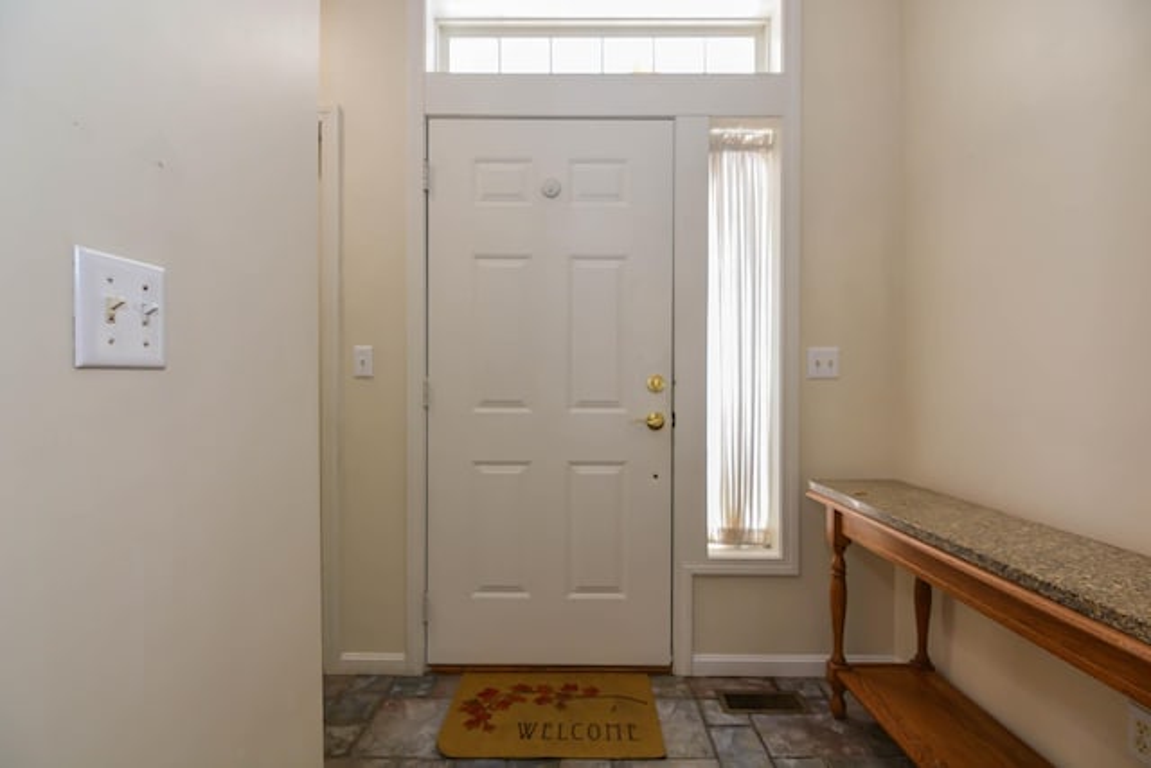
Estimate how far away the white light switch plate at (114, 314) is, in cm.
62.5
